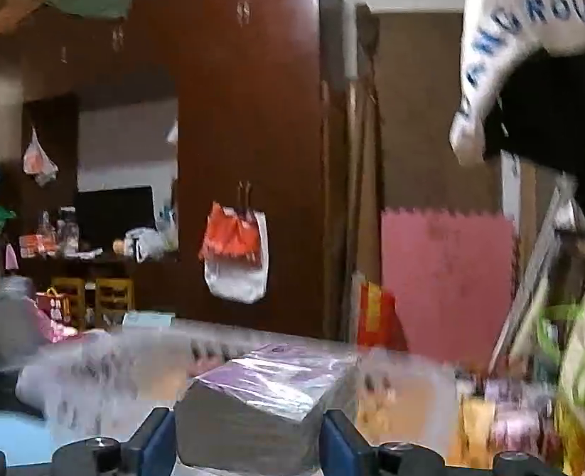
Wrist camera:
Question: distance from the point at (399, 253) to the point at (303, 226) in meters? Return JSON.
Answer: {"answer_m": 0.61}

Question: The point at (359, 464) vs the point at (303, 226): is the first one nearer the camera? Return JSON.
Answer: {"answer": true}

Question: Is the point at (500, 440) more in the foreground than the point at (399, 253)? Return JSON.
Answer: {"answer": true}

Question: What's the range from the camera to the point at (303, 138) in meters? Return JSON.
Answer: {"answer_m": 2.57}

Question: As seen in the photo, which lies farther from the camera: the point at (18, 112) or the point at (532, 389)? Return JSON.
Answer: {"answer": "point at (18, 112)"}

Question: Any idea how far the point at (18, 112) is from the point at (500, 440) in meters? Return JSON.
Answer: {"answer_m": 3.35}

Question: What's the 3D distance the point at (532, 389) to the point at (303, 138) in meters? Return JSON.
Answer: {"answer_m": 1.64}

